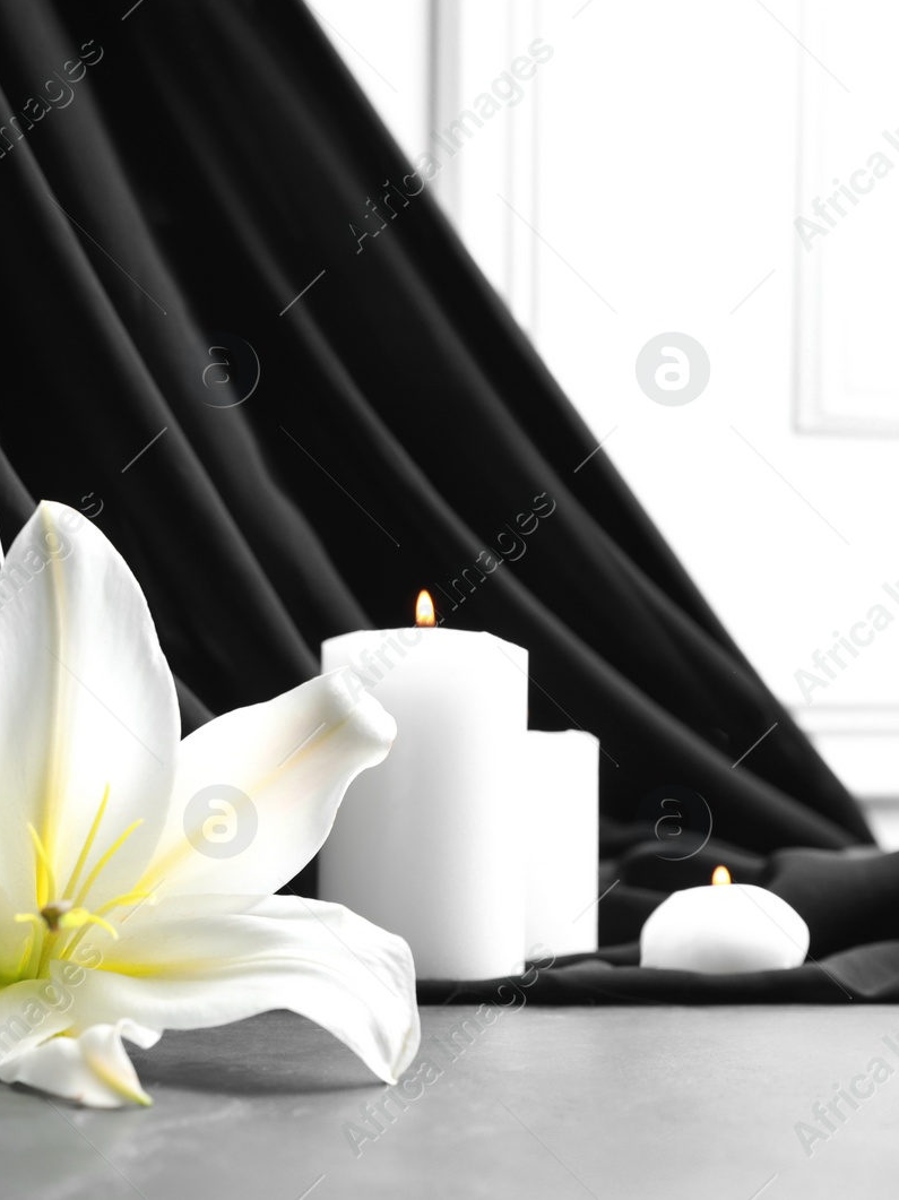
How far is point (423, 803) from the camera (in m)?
1.329
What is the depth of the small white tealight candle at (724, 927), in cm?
135.7
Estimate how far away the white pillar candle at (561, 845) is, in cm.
139.1
